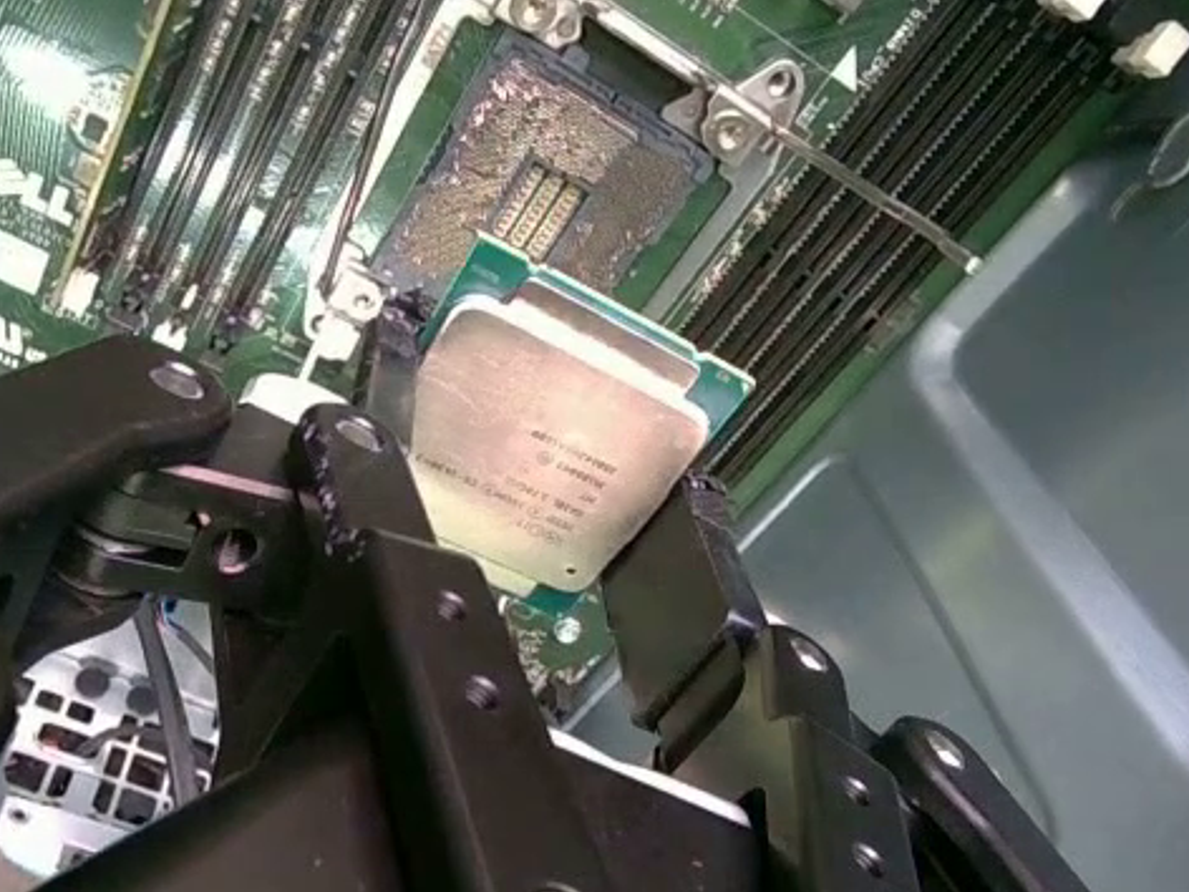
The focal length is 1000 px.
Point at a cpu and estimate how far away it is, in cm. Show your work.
Location: (555, 442)
Edges: (422, 361), (663, 499)
Apparent span = √((663 - 422)² + (499 - 361)²) = 278 px
Real span ≈ 4.2 cm
Depth = focal length × real span / apparent span = 1000 × 4.2 / 278 = 15.1 cm
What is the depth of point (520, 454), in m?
0.146
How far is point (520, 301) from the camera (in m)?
0.140
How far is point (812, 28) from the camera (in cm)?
19.1
